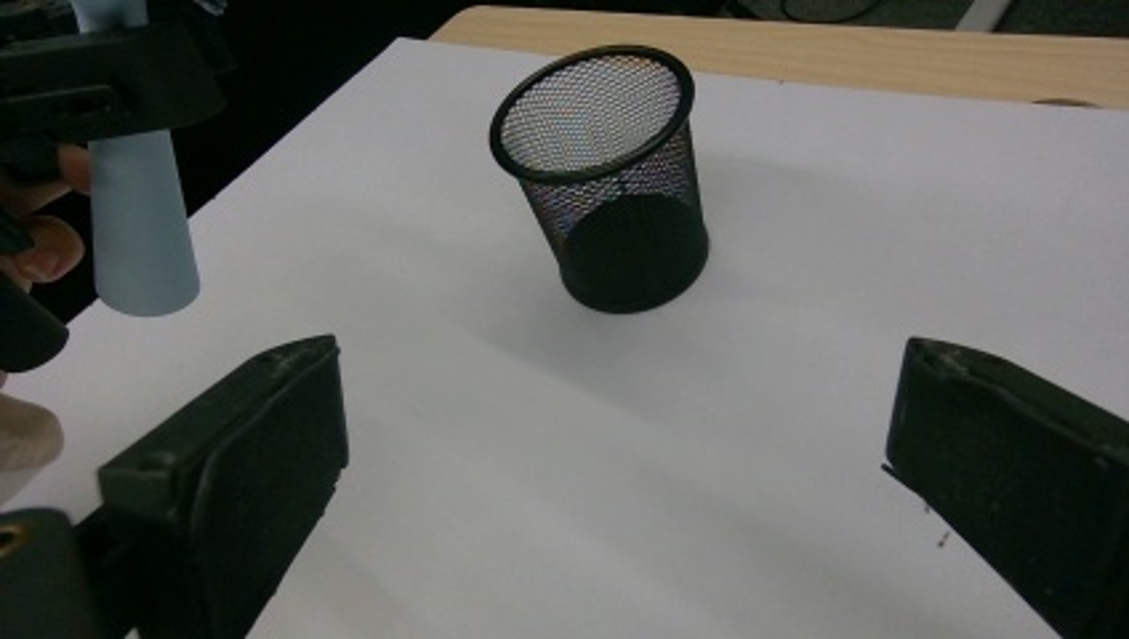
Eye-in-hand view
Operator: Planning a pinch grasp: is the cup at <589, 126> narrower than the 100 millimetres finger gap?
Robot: Yep.
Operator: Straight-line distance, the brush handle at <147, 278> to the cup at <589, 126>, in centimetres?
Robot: 20.5
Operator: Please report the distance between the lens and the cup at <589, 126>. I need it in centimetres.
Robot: 29.8
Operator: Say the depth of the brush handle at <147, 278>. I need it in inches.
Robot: 7.6
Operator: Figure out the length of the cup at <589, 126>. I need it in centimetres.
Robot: 12.7
